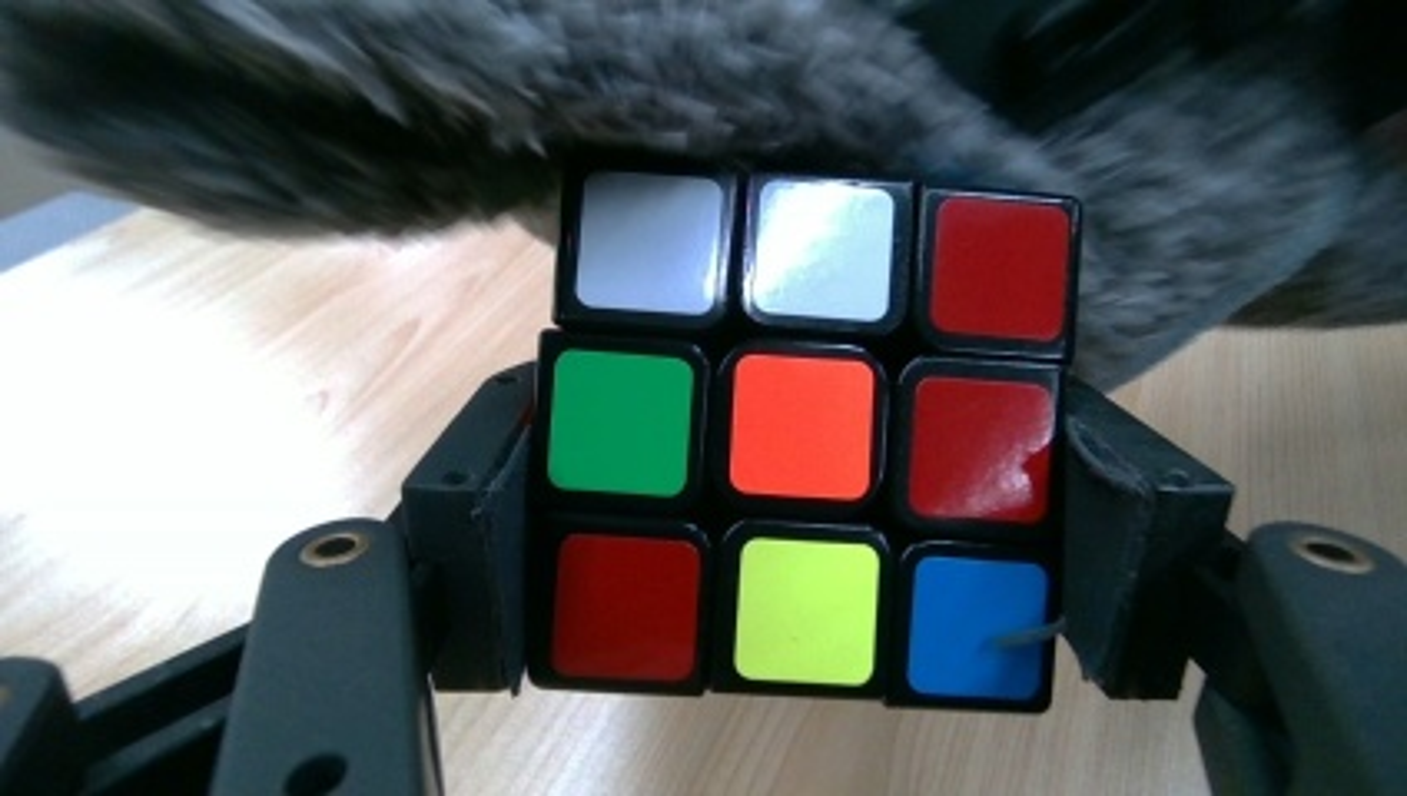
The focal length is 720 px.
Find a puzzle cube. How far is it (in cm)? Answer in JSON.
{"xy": [804, 439], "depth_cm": 8.3}
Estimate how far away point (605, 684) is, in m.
0.08
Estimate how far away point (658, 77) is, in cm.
8.8
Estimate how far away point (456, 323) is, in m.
0.30
